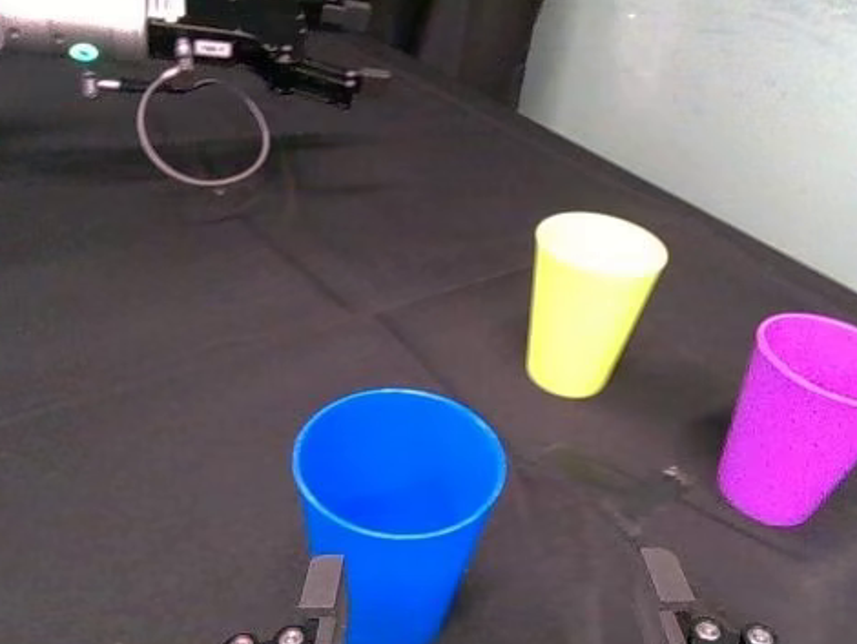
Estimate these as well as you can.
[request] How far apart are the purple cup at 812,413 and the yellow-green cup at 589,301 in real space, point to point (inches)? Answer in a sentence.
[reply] Measured in 3D, the distance from the purple cup at 812,413 to the yellow-green cup at 589,301 is 4.2 inches.
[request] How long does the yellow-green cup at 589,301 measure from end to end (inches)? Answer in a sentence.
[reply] Measured along its longest side, the yellow-green cup at 589,301 is about 3.8 inches.
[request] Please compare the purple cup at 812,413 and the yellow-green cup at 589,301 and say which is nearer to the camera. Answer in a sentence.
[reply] The nearer to the camera, of the purple cup at 812,413 and the yellow-green cup at 589,301, is the purple cup.
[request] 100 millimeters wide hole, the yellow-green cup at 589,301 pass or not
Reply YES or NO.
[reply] YES
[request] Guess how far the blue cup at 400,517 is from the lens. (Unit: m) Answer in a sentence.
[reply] The blue cup at 400,517 sits 0.273 meters from the camera.
